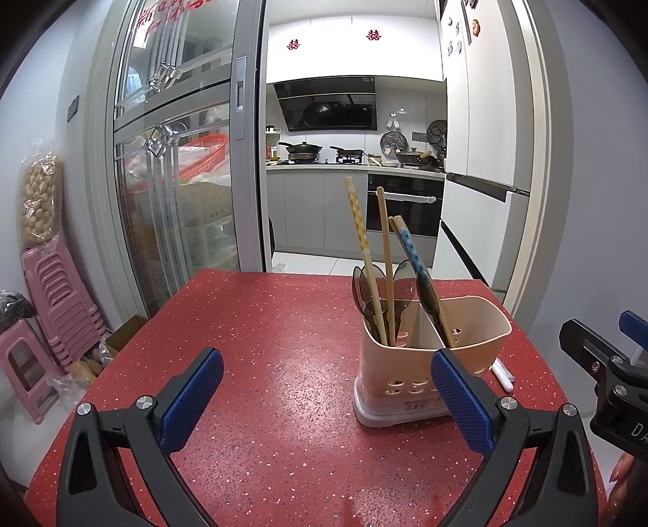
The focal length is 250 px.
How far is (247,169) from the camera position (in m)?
0.518

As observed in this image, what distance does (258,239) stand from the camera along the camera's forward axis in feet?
1.949

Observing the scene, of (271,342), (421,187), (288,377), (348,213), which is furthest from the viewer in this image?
(348,213)

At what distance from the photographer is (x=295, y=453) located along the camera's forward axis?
218 millimetres

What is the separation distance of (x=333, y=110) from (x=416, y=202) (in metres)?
1.179

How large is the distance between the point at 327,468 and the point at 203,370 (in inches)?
7.94

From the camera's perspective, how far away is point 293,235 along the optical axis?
2.138 meters

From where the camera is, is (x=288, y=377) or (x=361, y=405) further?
(x=288, y=377)

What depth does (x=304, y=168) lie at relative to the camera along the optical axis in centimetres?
186.0

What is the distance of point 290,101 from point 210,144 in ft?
6.061

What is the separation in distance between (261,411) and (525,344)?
1.483 ft

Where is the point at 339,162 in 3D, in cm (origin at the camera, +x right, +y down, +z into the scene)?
(10.5, -97.2, 197.2)

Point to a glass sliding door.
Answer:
[170, 203]

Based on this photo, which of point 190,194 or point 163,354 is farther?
point 190,194

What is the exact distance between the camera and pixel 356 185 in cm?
180.7

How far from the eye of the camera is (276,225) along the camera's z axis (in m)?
2.136

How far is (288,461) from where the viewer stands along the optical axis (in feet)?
0.685

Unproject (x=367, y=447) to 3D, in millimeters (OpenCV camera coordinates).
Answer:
(45, 185, 224)
